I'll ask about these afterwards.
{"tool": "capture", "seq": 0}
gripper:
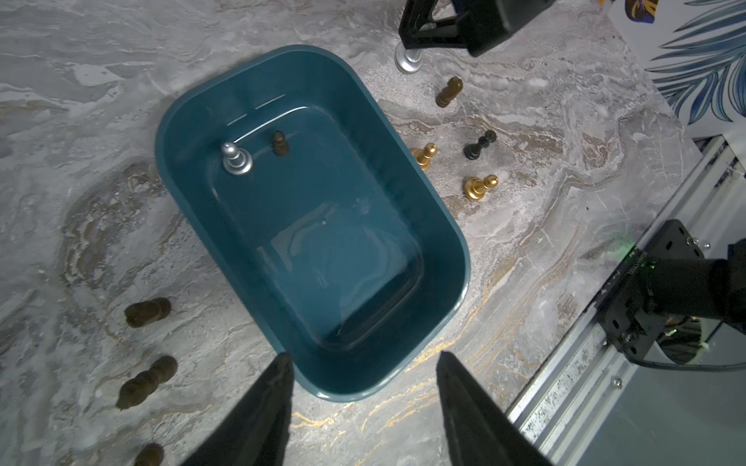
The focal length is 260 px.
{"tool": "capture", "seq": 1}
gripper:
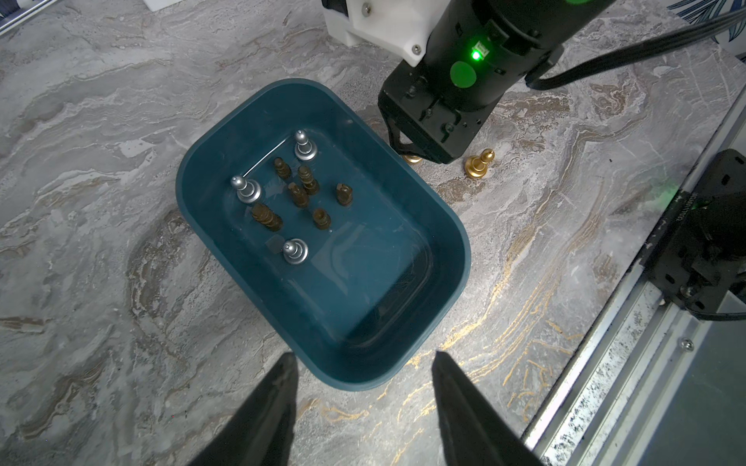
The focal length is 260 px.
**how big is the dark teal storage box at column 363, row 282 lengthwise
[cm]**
24.1 cm

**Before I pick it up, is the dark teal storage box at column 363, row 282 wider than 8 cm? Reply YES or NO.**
YES

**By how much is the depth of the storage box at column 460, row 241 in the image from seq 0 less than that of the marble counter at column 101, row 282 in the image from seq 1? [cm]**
4.2 cm

